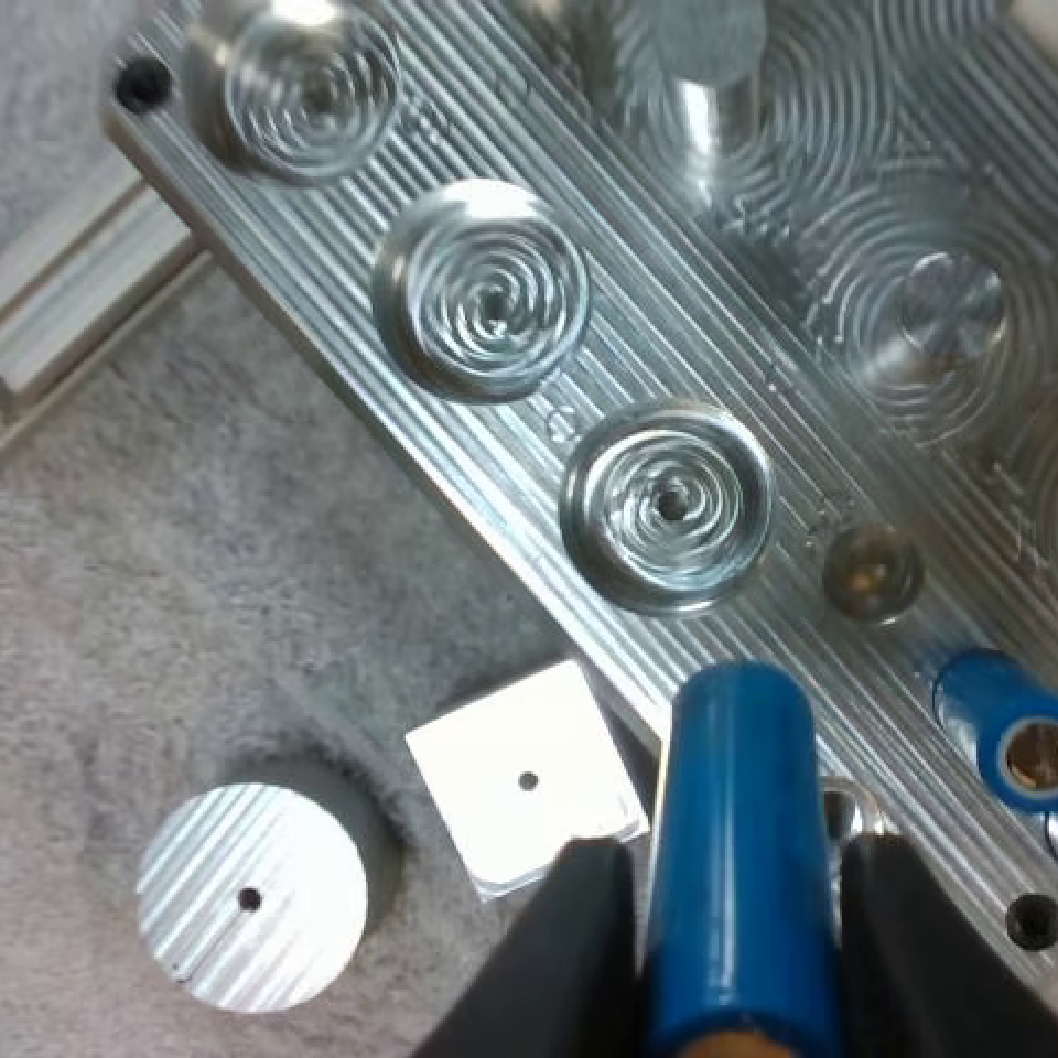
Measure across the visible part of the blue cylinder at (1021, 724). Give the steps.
Physical span ~ 1.6 cm
Endpoints: (976, 769), (1053, 693)
Span in pixels = sqrt((1053 - 976)**2 + (769 - 693)**2) = 108 px
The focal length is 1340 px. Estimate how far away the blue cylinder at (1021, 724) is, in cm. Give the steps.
Distance = focal length * physical span / span in pixels = 1340 * 1.6 / 108 = 19.9 cm
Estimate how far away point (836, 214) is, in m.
0.24
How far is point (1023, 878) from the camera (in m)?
0.25
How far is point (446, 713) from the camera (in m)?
0.28
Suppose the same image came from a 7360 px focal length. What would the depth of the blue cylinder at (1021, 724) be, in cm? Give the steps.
Distance = focal length * physical span / span in pixels = 7360 * 1.6 / 108 = 109.0 cm
